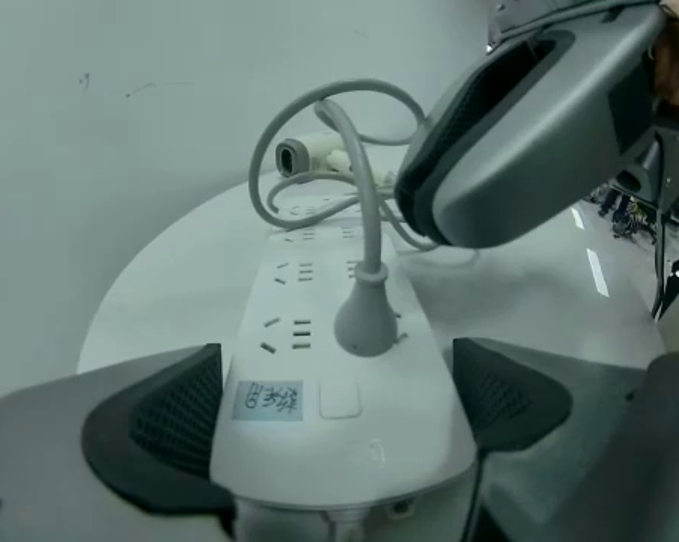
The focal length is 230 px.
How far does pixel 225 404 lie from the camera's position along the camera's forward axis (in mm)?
77

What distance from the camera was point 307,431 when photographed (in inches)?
2.84

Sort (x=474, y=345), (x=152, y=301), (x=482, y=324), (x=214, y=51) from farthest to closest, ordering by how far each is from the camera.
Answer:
(x=214, y=51) > (x=152, y=301) > (x=482, y=324) > (x=474, y=345)

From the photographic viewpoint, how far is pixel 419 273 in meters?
0.171

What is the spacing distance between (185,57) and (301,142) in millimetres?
228

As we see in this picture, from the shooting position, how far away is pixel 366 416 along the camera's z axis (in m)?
0.076

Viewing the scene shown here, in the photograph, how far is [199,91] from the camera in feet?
0.826

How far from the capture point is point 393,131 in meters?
0.666

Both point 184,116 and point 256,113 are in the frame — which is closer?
point 184,116

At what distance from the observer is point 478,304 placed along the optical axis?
0.143 metres

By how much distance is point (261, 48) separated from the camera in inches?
10.83

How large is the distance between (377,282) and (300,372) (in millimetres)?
47

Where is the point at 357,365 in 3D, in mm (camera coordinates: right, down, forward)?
(7, 39, 92)

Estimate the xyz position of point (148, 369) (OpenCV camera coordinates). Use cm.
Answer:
(-6.1, 3.3, 5.9)

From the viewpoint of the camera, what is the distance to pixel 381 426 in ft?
0.241

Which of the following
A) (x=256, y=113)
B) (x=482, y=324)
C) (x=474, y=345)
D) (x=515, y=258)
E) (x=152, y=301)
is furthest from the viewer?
(x=256, y=113)

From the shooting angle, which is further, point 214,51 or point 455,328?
point 214,51

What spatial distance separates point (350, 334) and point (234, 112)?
40.4 cm

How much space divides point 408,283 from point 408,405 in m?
0.062

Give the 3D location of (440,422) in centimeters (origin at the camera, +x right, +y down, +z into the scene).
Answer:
(3.6, 5.7, 7.4)

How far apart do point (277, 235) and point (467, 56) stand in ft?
5.495

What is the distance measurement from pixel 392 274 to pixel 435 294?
0.052 metres

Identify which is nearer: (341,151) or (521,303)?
(521,303)
